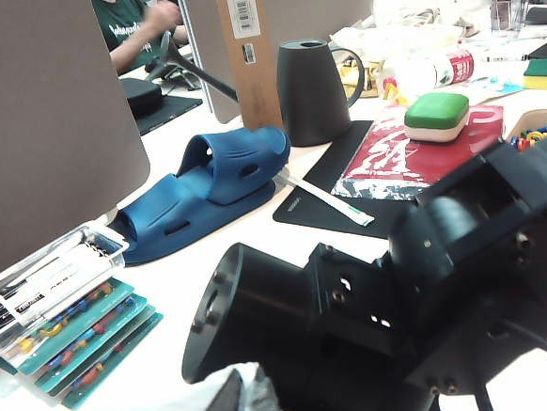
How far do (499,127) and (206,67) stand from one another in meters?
0.53

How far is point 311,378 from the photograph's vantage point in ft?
0.54

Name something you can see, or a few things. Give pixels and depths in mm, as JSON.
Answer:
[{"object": "green box", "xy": [436, 115], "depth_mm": 674}, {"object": "black jug", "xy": [310, 89], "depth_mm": 765}, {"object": "dark blue slipper", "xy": [207, 188], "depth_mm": 614}]

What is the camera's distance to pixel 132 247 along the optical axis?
0.59 m

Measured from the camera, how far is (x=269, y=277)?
0.559 feet

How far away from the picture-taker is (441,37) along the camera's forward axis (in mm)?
1014

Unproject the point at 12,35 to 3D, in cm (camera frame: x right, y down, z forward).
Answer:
(-31.5, -20.6, 53.1)

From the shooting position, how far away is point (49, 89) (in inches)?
22.86

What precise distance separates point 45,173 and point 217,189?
230 millimetres

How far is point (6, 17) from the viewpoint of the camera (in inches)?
20.52

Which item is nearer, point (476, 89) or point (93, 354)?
point (93, 354)

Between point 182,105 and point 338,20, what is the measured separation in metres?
0.52

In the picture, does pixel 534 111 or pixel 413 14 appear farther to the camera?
pixel 413 14

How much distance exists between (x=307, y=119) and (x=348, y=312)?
2.150 ft

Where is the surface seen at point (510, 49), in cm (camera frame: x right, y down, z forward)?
(56.4, -37.1, 100.4)

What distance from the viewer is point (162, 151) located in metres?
0.92

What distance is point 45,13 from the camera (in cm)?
56.2
